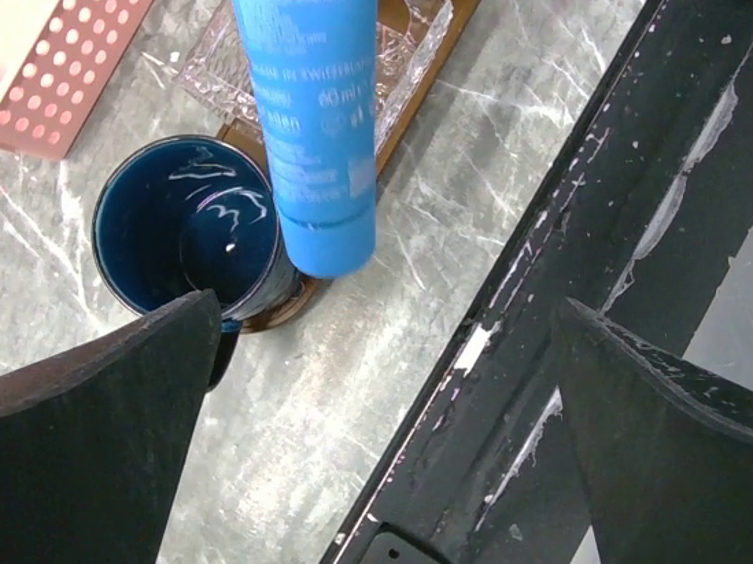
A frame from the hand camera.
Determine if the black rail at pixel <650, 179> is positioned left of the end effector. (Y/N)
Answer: N.
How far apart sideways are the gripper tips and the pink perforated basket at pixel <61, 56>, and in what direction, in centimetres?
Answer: 19.8 cm to the left.
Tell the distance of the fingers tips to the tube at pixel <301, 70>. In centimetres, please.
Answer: 6.0 cm.
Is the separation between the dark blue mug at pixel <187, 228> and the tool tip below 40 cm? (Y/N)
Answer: Y.
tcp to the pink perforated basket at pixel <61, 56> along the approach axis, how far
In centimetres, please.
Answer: 21.6 cm.
